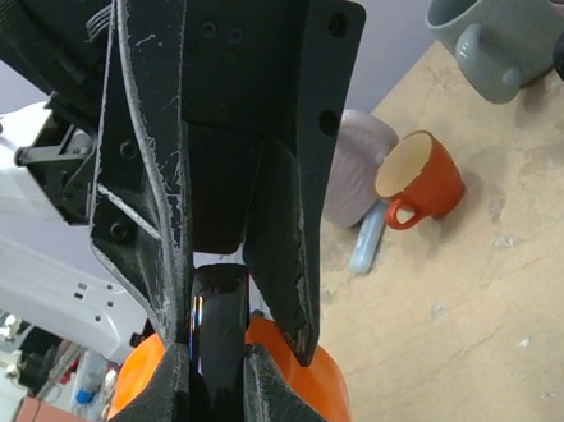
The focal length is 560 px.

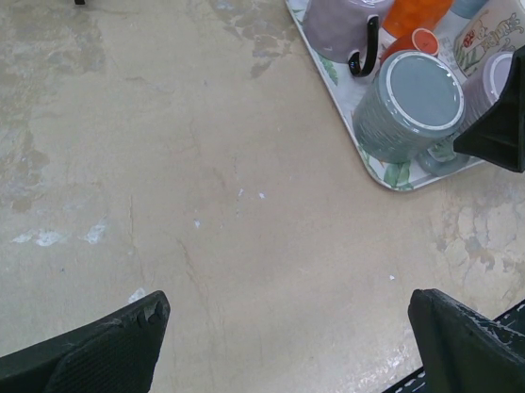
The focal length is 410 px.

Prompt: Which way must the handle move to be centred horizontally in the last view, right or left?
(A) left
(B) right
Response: (A)

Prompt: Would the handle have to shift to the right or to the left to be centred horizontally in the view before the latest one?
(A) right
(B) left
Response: (B)

